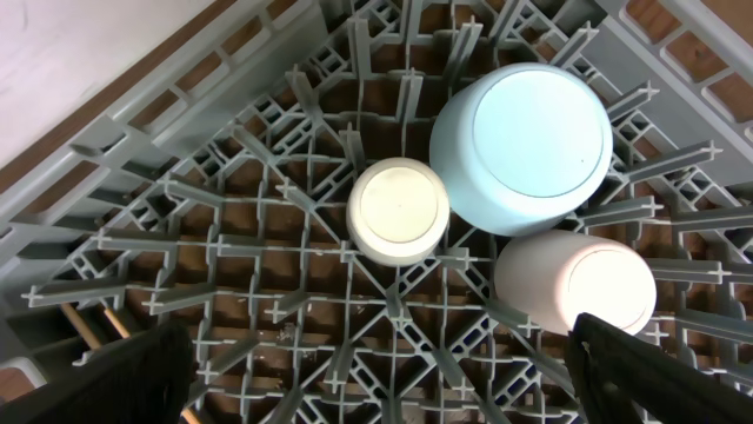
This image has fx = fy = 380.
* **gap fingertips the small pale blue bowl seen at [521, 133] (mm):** 183
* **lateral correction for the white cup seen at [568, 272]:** right
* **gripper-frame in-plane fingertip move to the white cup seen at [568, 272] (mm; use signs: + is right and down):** 113, 53
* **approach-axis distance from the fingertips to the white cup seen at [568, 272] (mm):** 114
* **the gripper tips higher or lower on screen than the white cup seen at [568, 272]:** lower
